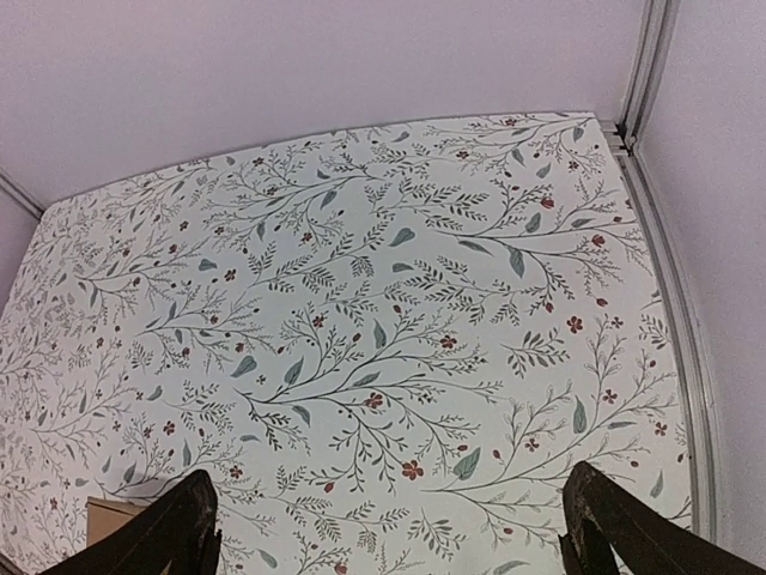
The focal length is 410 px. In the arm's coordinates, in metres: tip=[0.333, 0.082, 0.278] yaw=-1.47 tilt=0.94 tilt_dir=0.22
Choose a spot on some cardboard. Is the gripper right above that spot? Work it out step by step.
Cardboard: at (108, 515)
Spot straight below the gripper: (440, 490)
Gap right in the picture ≈ -0.329 m
Gap up in the picture ≈ -0.053 m
Picture right, in the arm's axes = (cos(yaw), sin(yaw)) = (cos(-1.47), sin(-1.47)) = (0.101, -0.995)
Picture up, in the arm's axes = (-sin(yaw), cos(yaw)) = (0.995, 0.101)
Move = gap right × picture right + gap up × picture up = -0.329 × (0.101, -0.995) + (-0.053) × (0.995, 0.101) = (-0.086, 0.322) m
Goal = tip + move = (0.333, 0.082) + (-0.086, 0.322) = (0.247, 0.404) m
Distance to move = √((-0.086)² + 0.322²) = 0.333 m
Lined up (within 0.02 m)? 0.333 ≥ 0.02, so no
